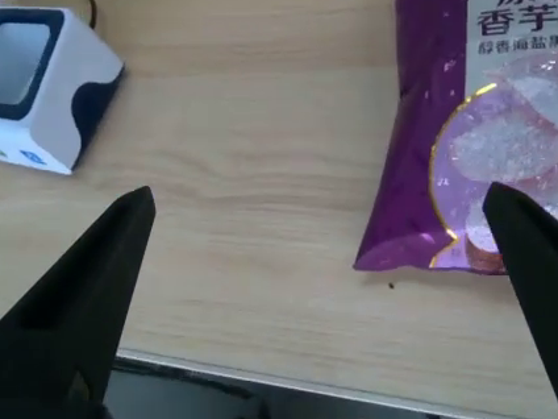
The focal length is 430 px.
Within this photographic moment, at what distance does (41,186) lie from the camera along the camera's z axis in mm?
357

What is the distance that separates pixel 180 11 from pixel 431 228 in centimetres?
30.8

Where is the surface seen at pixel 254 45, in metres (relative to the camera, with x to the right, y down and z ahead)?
(-0.019, -0.132, 0.350)

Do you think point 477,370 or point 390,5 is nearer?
point 477,370

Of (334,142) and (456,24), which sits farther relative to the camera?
(334,142)

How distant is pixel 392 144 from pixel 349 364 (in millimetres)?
125

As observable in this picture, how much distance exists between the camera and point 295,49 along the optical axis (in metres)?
0.337

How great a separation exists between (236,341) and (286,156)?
0.128 meters

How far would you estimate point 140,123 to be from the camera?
1.157 ft

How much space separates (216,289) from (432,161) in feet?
0.502

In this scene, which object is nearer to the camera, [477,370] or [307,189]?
[477,370]

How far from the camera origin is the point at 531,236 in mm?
95

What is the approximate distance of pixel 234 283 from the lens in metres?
0.277

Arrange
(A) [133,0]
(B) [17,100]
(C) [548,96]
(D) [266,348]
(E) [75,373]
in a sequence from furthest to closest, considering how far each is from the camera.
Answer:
1. (A) [133,0]
2. (B) [17,100]
3. (D) [266,348]
4. (C) [548,96]
5. (E) [75,373]

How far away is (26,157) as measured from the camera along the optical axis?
0.340 m

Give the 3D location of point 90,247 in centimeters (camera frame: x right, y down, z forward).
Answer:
(-4.0, 0.8, 9.3)

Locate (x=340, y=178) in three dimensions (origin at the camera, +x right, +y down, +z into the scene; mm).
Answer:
(41, -20, 285)

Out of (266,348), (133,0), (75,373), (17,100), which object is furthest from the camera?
(133,0)

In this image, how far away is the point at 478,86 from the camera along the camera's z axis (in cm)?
21.4

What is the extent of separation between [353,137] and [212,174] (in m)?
0.103

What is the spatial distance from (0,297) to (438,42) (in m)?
0.347

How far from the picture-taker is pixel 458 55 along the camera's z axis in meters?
0.222

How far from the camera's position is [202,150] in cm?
32.4
